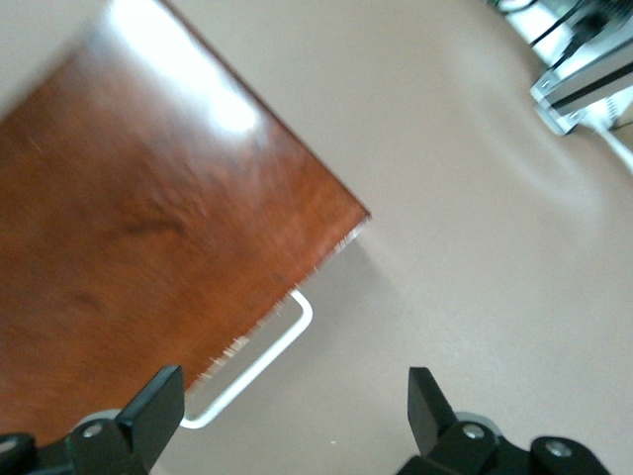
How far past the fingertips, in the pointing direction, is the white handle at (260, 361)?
13.1in

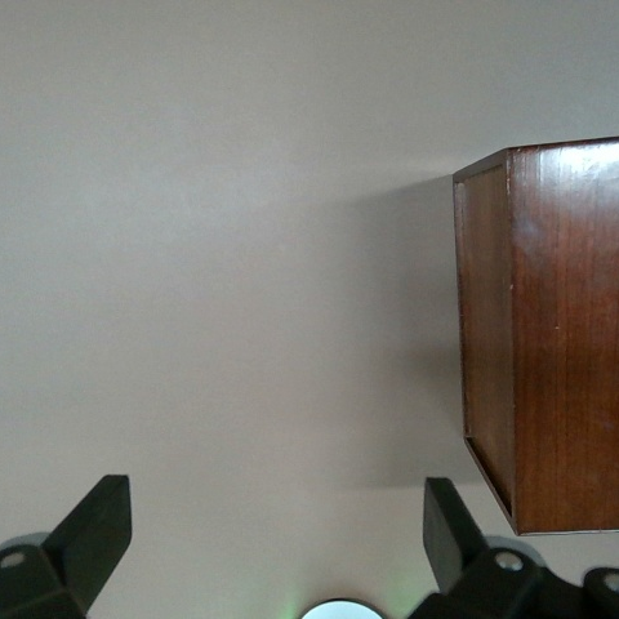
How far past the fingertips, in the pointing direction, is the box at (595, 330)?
10.1in

